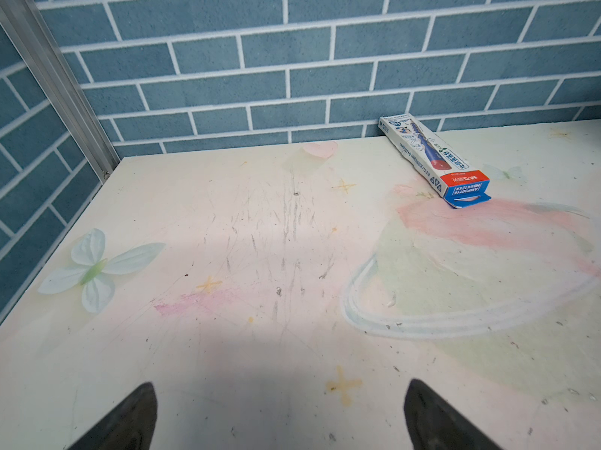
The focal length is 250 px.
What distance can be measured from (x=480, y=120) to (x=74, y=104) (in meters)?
0.620

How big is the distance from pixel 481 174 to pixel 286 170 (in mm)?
227

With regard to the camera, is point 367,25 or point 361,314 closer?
point 361,314

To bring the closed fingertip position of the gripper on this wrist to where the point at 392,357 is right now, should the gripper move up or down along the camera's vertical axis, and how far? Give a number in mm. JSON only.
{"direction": "down", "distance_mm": 31}

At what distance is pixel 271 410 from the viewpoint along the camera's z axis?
0.512 feet

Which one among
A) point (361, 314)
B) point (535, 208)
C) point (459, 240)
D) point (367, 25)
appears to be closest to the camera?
point (361, 314)

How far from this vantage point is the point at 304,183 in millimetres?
332

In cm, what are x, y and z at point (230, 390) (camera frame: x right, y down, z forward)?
(-4.9, 10.7, 16.3)

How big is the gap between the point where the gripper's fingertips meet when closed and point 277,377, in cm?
9.1

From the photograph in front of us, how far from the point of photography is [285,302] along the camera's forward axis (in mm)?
212

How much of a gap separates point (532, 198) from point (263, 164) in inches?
12.53

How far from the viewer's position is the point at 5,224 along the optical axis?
10.14 inches

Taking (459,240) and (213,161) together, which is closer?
(459,240)

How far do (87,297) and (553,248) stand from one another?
1.425 ft

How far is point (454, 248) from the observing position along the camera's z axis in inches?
9.97

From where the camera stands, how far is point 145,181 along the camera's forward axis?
34.6cm

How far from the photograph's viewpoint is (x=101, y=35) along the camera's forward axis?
0.320 metres

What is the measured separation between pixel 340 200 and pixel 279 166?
107 mm

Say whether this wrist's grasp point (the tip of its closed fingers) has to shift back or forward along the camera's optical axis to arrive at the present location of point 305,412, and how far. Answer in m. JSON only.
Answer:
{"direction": "forward", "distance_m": 0.066}

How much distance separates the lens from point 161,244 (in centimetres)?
26.3

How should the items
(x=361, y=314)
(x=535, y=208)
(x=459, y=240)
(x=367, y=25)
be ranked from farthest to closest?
(x=367, y=25) → (x=535, y=208) → (x=459, y=240) → (x=361, y=314)

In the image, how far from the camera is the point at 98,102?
367 millimetres

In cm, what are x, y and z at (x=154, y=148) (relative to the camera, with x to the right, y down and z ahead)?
(-25.2, -12.1, 42.2)

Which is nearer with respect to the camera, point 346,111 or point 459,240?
point 459,240

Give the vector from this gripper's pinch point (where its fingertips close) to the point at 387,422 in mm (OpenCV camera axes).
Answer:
(63, 56, 64)

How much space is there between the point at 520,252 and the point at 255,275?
0.804 feet

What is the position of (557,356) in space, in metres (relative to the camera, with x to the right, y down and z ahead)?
(0.176, 0.085, 0.184)
